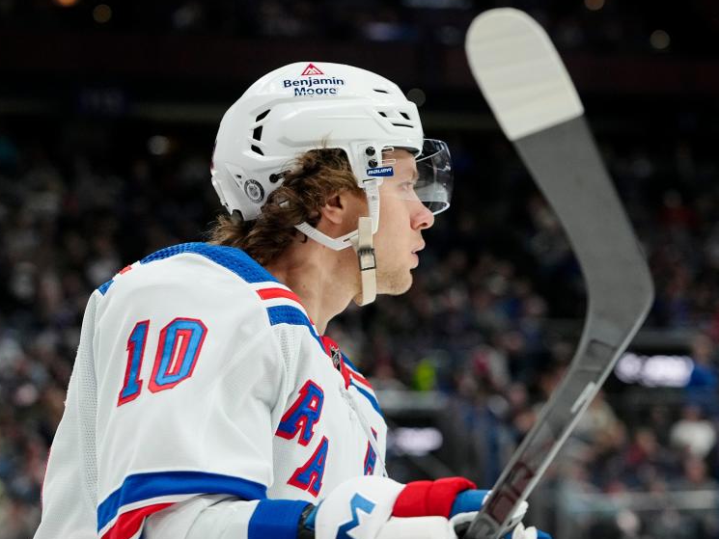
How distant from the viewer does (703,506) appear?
29.7ft

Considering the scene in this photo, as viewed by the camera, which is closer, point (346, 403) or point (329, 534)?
point (329, 534)

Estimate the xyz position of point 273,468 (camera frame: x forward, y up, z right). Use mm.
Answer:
(1871, -290, -125)

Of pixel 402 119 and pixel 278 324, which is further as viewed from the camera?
pixel 402 119

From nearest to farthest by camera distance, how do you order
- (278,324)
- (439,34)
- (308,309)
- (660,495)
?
(278,324) < (308,309) < (660,495) < (439,34)

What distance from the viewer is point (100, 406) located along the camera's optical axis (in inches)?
70.2

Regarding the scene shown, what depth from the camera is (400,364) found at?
38.6 feet

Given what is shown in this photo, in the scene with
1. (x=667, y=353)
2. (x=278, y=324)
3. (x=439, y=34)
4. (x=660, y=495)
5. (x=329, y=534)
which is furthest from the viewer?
(x=439, y=34)

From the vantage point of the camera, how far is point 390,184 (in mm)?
2223

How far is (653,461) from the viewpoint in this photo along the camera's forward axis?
987 cm

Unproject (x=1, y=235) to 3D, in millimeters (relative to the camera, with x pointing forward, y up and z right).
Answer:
(13376, 353, -3741)

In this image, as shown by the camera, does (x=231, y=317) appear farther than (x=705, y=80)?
No

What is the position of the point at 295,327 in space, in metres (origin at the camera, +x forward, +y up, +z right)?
(1.87, -0.08, -0.09)

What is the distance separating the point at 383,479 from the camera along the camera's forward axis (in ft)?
5.28

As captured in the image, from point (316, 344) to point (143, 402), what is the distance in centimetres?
33

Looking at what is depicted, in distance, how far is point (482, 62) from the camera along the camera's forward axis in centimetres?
165

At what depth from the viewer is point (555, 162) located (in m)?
1.58

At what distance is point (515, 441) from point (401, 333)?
3555mm

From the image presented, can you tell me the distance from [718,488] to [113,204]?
824 centimetres

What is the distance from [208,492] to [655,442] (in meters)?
9.37

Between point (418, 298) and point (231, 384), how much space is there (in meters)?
12.0

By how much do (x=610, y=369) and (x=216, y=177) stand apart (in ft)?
3.14

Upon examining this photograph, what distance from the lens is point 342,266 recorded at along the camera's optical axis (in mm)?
2222
